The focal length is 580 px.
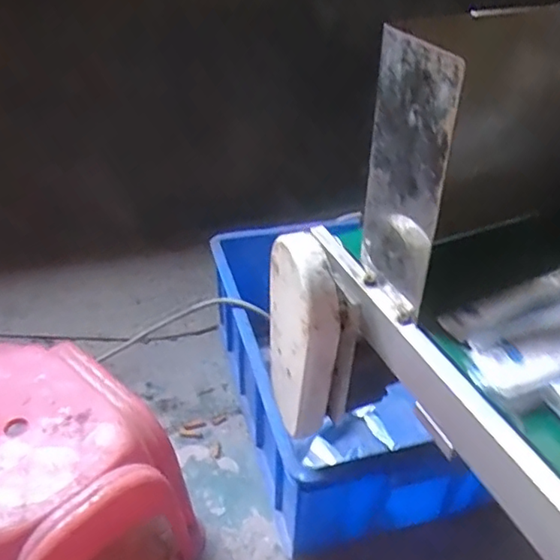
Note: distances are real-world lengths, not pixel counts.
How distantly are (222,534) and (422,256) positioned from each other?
56.5cm

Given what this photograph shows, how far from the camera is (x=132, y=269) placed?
1258 millimetres

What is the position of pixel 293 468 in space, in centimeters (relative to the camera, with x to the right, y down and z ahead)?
(1.6, 21.7, 66.9)

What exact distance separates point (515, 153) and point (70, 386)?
1.893 feet

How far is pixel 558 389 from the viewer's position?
0.397 meters

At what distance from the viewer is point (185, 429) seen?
95.8 cm

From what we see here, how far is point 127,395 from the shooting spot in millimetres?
729

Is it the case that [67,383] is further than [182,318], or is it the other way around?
[182,318]

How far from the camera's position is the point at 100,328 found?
1.163m

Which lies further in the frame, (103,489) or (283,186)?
(283,186)

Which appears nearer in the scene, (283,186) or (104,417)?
(104,417)

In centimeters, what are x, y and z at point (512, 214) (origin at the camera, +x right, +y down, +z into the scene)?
(23.6, -6.7, 58.7)

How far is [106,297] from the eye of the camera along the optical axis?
118.1cm

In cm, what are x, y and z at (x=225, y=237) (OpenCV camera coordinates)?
(-9.5, -7.4, 100.9)

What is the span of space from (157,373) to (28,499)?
0.438 meters

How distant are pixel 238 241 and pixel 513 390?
0.686 m

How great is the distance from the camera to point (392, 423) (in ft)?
3.234

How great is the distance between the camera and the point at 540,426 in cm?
39.3

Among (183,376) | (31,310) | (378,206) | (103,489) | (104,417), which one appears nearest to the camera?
(378,206)

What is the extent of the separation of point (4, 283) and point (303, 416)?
94.2cm

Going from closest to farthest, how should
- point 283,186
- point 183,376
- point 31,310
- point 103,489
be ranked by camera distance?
point 103,489 → point 183,376 → point 31,310 → point 283,186

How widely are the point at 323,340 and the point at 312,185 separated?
1006 millimetres

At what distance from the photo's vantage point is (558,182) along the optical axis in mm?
599
